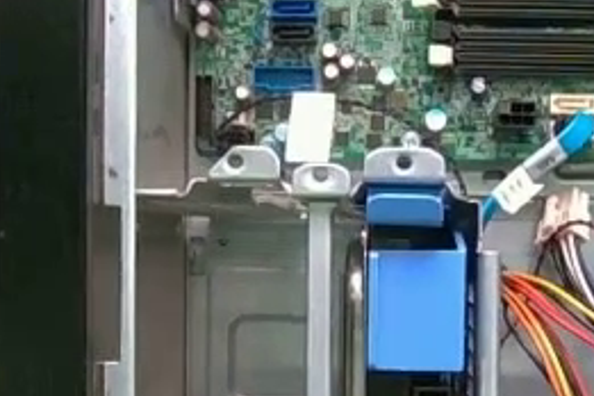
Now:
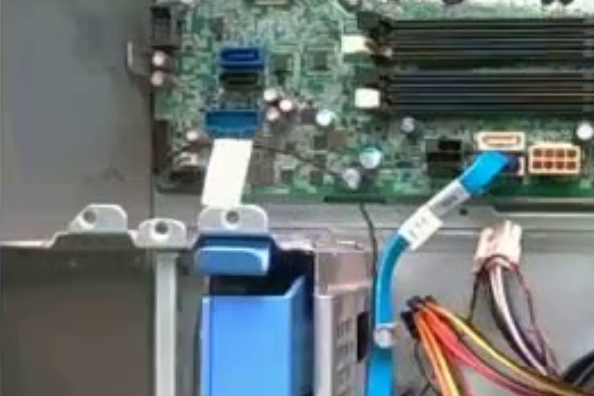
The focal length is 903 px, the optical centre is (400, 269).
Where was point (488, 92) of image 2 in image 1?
[560, 52]
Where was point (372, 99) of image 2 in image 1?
[445, 55]
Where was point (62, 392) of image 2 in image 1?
hidden
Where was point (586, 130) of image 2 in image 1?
out of view
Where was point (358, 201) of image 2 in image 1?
hidden
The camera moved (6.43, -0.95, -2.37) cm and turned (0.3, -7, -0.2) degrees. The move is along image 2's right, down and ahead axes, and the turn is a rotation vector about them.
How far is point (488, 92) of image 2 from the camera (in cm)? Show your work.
Match in image 1: (560, 52)
Lens distortion: small
Corrected for the turn = (560, 52) rotated by (-0.3, 7, 0.2) degrees = (677, 51)
Parallax in x = 677 - 488 = 189 px
Pixels from centre = 677 - 400 = 277 px
Depth = (focal length * move right - pixels from centre * move ahead) / parallax = (903 * 6.43 - 277 * (-2.37)) / 189 = (5806.29 - (-656.49)) / 189 = 6462.78 / 189 = 34.2 cm
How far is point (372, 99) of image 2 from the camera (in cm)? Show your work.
Match in image 1: (445, 55)
Lens distortion: small
Corrected for the turn = (445, 55) rotated by (-0.3, 7, 0.2) degrees = (557, 57)
Parallax in x = 557 - 372 = 185 px
Pixels from centre = 557 - 400 = 157 px
Depth = (focal length * move right - pixels from centre * move ahead) / parallax = (903 * 6.43 - 157 * (-2.37)) / 185 = (5806.29 - (-372.09)) / 185 = 6178.38 / 185 = 33.4 cm
